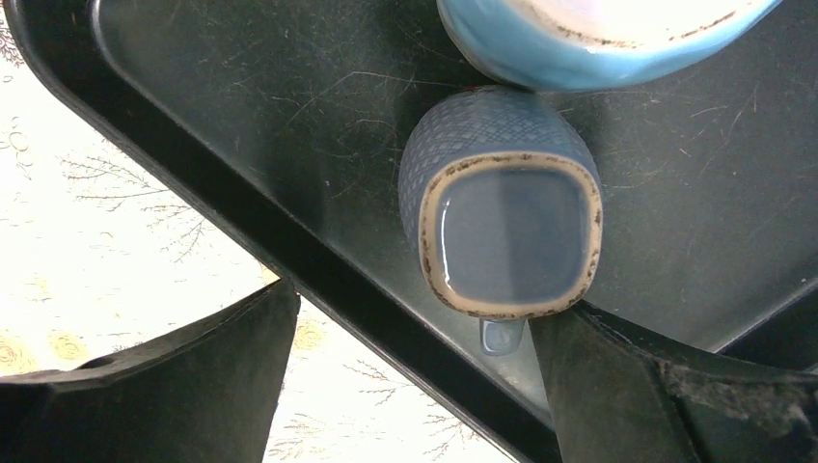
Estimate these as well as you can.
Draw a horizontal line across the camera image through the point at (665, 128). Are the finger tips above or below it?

The finger tips appear below the point at (665, 128) in the camera image.

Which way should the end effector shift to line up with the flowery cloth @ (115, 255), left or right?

I'm going with left.

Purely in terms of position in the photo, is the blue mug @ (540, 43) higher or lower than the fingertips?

In the photo, the blue mug @ (540, 43) appears higher than the fingertips.

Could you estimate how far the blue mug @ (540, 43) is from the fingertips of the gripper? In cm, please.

I'd put it at 9.0 centimeters.

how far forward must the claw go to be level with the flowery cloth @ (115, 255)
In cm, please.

Approx. 4.9 centimeters.

